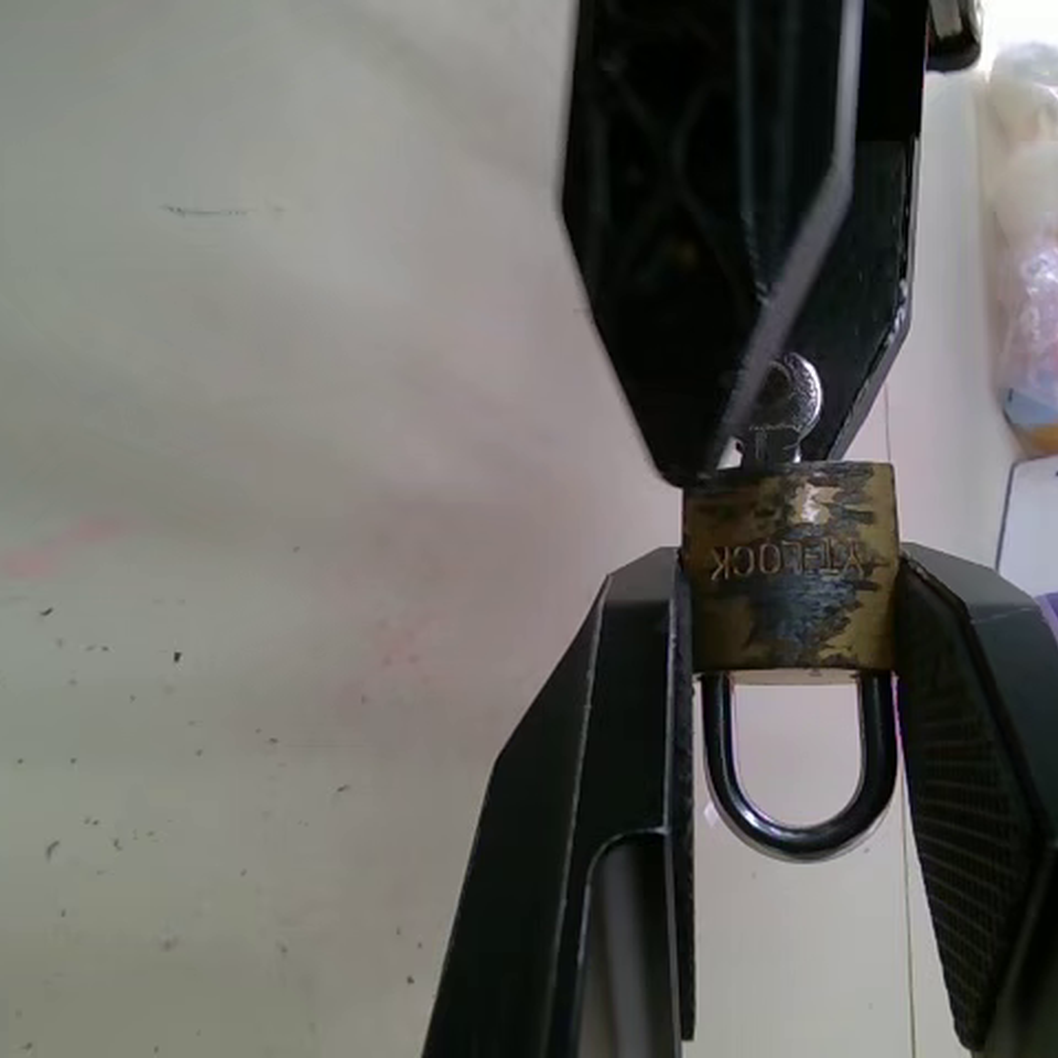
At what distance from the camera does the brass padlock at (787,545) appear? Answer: 9.0 cm
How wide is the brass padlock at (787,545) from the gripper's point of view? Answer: 2.1 cm
